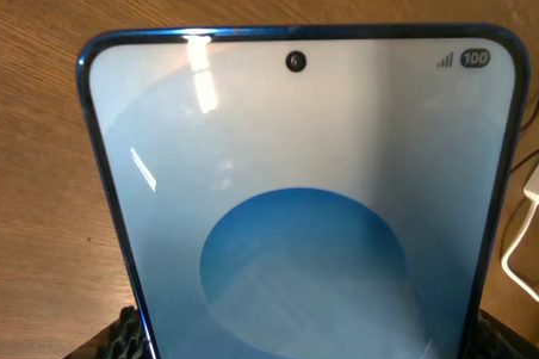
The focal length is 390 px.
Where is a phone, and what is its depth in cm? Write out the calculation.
Position in the image: (303, 146)
Endpoints: (112, 217), (497, 217)
Apparent size = 497 - 112 = 385 px
True size: about 7.7 cm
Depth = focal length * true size / apparent size = 390 * 7.7 / 385 = 7.8 cm
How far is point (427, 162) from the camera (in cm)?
7.2
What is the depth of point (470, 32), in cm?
6.3
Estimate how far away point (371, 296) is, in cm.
8.4
